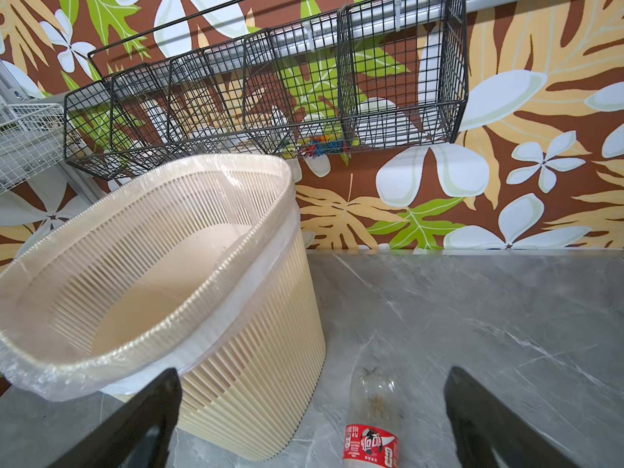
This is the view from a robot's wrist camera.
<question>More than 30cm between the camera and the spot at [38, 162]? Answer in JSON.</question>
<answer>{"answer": true}</answer>
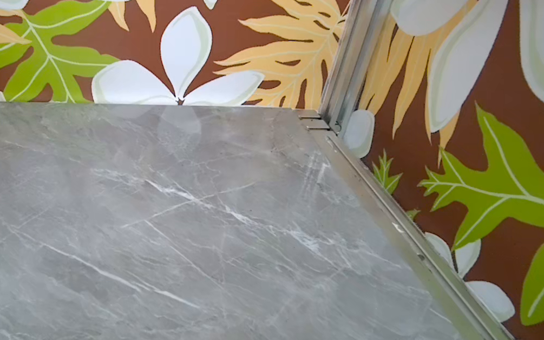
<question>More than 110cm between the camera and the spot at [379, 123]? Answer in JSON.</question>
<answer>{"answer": false}</answer>
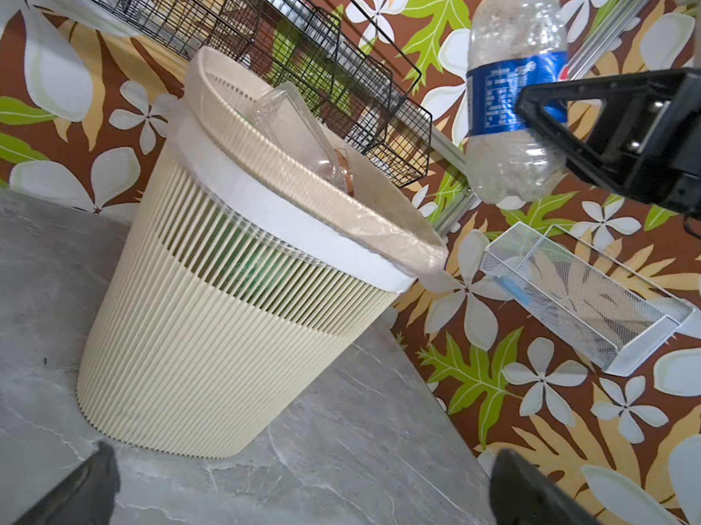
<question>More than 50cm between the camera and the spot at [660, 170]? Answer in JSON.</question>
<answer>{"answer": false}</answer>
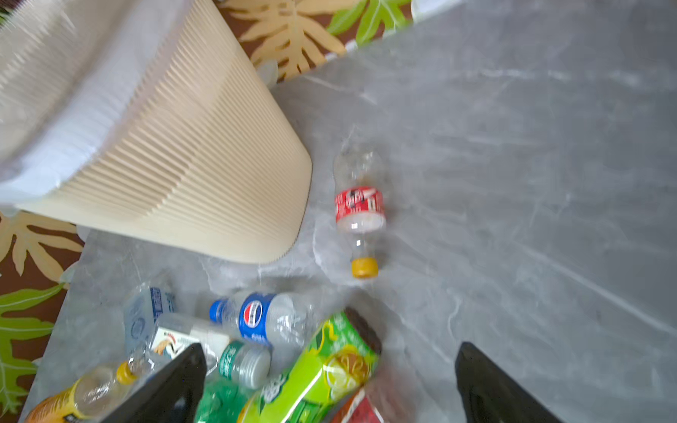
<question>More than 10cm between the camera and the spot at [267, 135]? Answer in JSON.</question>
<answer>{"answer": true}</answer>
